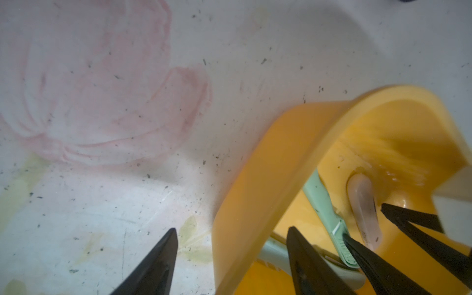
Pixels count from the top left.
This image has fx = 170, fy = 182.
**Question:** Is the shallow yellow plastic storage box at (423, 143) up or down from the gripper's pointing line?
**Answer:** Up.

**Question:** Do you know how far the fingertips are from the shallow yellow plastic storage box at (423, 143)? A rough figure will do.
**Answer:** About 13 centimetres.

